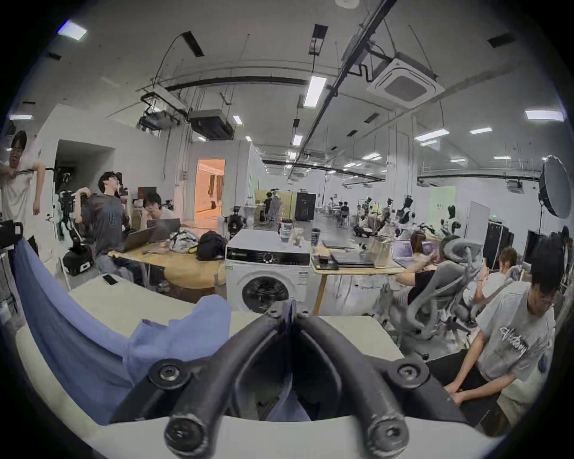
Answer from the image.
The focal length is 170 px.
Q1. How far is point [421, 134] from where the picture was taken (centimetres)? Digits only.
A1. 316.2

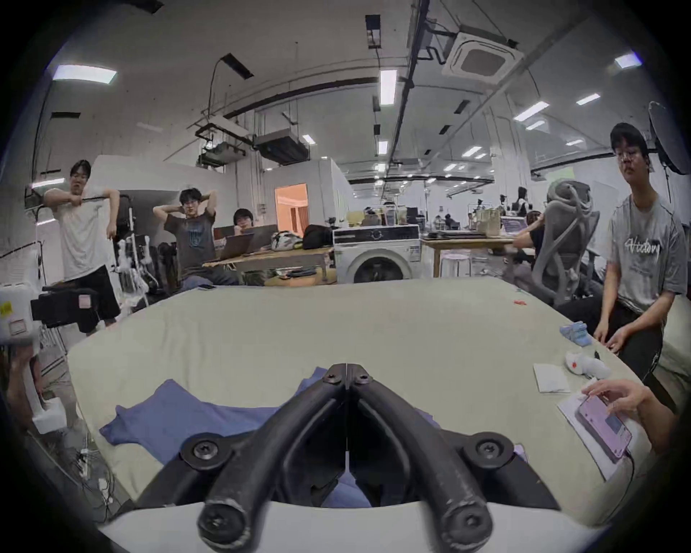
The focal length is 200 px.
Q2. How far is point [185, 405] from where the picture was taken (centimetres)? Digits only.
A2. 27.1

